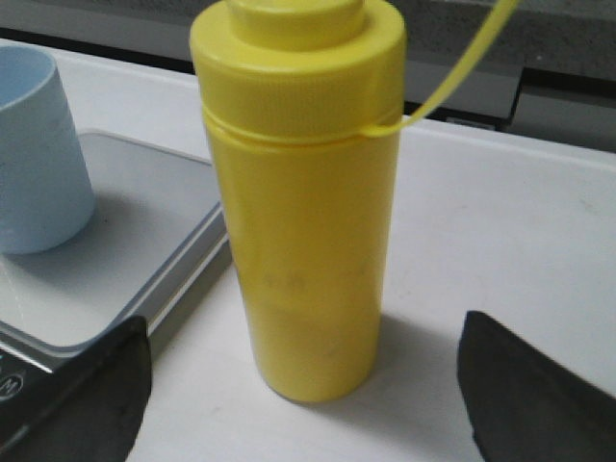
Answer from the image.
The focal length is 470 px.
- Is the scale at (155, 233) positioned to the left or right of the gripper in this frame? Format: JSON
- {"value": "left"}
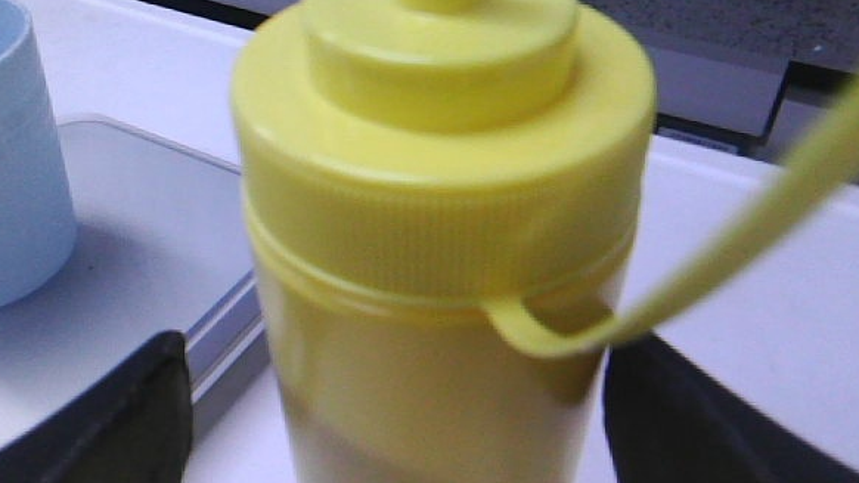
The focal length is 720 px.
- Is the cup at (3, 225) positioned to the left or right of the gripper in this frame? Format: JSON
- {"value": "left"}
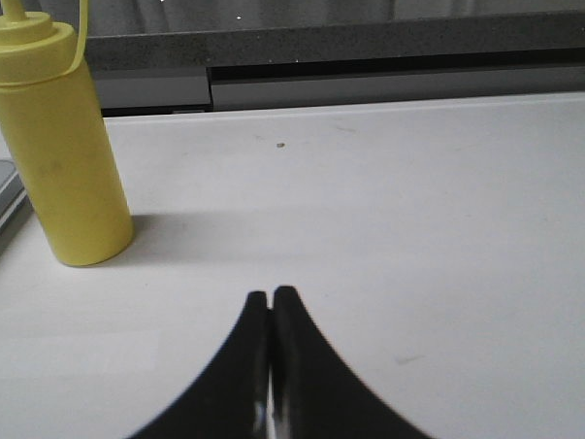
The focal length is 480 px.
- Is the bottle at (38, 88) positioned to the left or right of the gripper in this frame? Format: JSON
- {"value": "left"}
